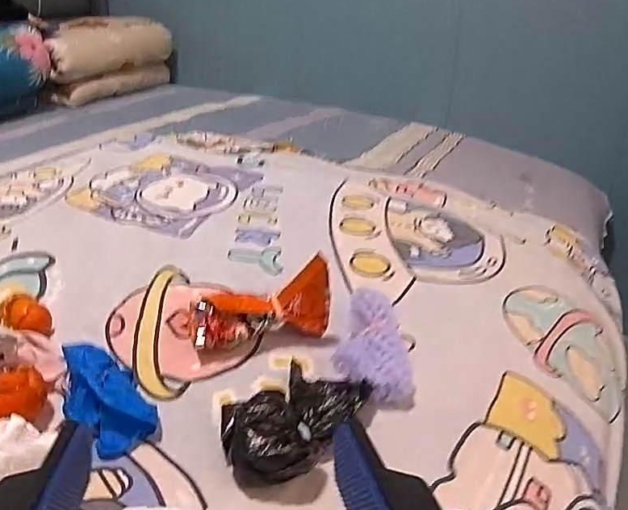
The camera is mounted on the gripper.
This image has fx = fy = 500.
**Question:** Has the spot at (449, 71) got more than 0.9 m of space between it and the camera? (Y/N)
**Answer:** Y

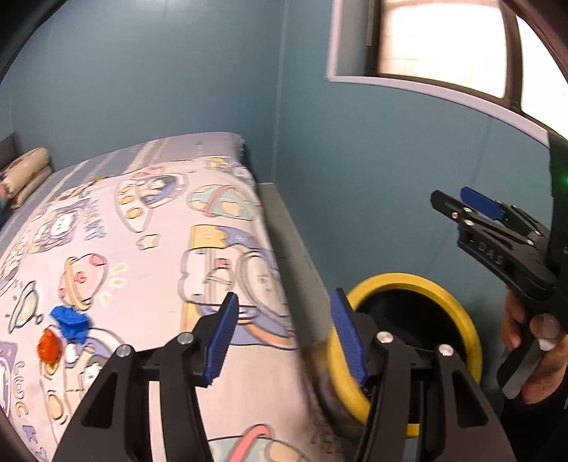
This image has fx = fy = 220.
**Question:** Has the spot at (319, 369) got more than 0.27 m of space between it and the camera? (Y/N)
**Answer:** Y

